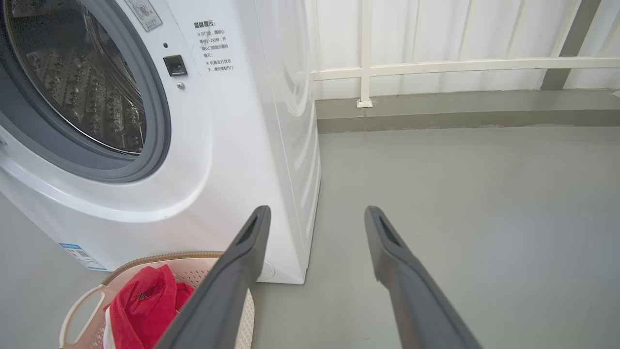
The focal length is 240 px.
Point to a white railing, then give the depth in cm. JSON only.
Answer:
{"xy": [436, 65], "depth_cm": 107.8}

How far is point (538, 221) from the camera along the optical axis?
62.7cm

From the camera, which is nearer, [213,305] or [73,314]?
[213,305]

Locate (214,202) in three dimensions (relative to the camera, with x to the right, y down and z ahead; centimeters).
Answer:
(-15.6, 1.2, 39.5)

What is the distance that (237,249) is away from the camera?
81 mm

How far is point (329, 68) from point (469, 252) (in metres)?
1.021

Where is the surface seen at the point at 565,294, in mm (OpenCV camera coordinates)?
(543, 208, 475)

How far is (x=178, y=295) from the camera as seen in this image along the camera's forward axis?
0.481 metres

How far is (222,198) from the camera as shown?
0.387 metres

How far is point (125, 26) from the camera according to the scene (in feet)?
0.851

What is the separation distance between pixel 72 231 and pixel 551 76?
1.961 metres

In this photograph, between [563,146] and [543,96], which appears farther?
[543,96]

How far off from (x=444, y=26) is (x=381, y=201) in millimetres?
892

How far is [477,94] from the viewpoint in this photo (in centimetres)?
115.7

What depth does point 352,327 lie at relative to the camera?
1.591 feet

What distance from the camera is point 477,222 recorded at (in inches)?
25.63

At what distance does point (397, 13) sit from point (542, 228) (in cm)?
100.2

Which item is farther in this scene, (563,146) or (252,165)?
(563,146)
